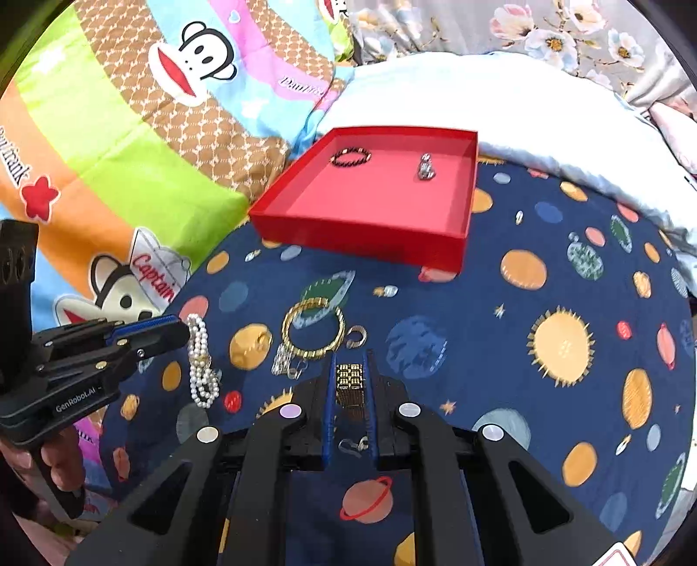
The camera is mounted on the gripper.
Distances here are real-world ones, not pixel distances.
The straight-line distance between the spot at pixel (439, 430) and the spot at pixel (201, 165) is 17.9 inches.
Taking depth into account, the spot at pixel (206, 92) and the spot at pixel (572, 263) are 24.6 inches apart.
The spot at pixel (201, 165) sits 13.7 inches from the camera.
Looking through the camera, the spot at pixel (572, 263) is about 8.5 inches away.
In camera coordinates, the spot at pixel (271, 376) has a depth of 8.9 inches.
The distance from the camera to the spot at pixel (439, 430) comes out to 2.6 inches.
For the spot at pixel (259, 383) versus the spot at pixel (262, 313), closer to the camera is the spot at pixel (259, 383).
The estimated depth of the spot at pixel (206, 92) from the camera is 13.6 inches.
